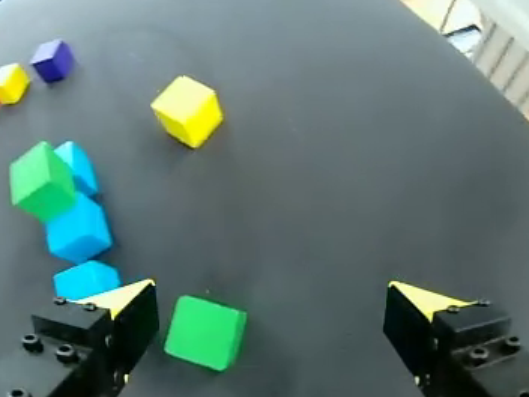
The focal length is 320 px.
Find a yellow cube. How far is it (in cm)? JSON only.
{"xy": [187, 110], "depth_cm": 19.0}
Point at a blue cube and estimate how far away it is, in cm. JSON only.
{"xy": [93, 277], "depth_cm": 14.5}
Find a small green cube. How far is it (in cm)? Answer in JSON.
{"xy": [206, 330], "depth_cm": 13.4}
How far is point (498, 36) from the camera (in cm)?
41.1
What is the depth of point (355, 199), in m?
0.19
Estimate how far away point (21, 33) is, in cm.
32.0
